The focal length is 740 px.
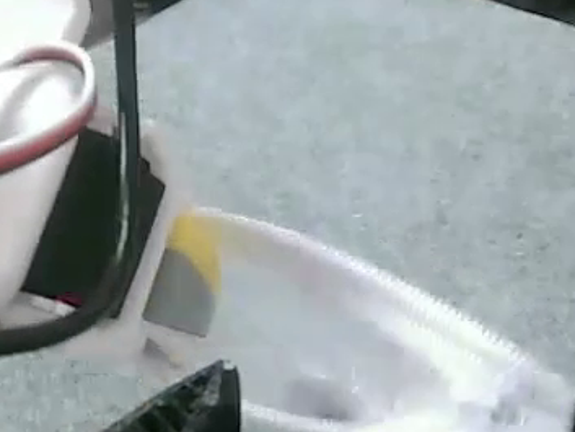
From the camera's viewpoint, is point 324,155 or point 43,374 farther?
point 324,155

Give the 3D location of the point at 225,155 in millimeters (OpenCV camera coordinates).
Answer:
(-41, -40, 496)

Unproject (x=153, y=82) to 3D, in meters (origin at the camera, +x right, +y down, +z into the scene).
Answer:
(-0.102, -0.101, 0.570)

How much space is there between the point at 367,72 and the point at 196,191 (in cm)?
15.3

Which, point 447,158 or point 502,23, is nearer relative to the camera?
point 447,158

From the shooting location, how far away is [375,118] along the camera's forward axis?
49.4 centimetres

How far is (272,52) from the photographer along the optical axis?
0.567 m

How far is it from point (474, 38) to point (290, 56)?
0.133 m

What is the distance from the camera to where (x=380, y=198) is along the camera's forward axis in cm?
44.2

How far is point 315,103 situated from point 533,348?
0.236 meters

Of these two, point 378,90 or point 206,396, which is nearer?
point 206,396

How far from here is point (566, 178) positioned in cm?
42.7

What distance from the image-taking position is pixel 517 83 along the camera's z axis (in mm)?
491

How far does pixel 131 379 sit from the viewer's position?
0.385 m

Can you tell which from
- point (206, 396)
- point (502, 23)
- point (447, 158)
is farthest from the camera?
point (502, 23)

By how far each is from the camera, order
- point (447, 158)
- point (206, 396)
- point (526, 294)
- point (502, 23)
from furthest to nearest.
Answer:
point (502, 23)
point (447, 158)
point (526, 294)
point (206, 396)

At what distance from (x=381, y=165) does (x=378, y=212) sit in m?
0.040

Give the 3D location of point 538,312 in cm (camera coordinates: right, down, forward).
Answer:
(12.6, 4.8, 36.9)

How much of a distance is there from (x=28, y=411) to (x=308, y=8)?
37.6 cm

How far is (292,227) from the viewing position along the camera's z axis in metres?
0.439

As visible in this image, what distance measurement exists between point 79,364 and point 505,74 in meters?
0.328

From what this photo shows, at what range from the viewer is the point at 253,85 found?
0.544m

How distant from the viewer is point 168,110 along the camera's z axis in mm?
542
